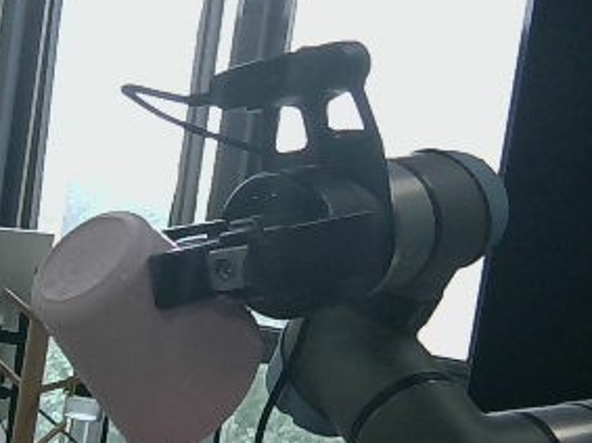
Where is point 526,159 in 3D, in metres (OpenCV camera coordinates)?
(0.573, -0.152, 2.553)

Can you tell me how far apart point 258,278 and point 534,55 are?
7.390ft

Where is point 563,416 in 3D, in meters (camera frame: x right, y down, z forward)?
(0.150, 0.111, 0.564)

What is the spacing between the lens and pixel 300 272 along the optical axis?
1.459 ft

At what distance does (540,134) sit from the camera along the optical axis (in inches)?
100.28

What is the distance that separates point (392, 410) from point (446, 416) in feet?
0.10

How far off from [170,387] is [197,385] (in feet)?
0.05

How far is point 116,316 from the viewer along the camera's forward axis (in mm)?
441

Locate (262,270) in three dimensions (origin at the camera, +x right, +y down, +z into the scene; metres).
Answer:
(-0.015, 0.022, 0.436)

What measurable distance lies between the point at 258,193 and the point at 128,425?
13.3 centimetres

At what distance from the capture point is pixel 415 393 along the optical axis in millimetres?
535

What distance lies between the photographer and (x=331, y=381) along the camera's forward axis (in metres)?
0.56

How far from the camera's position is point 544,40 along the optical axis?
255.6 centimetres

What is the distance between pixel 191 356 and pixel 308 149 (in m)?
0.12

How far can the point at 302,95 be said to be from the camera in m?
0.49

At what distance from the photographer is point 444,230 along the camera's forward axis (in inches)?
21.47

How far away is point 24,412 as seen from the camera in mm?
915
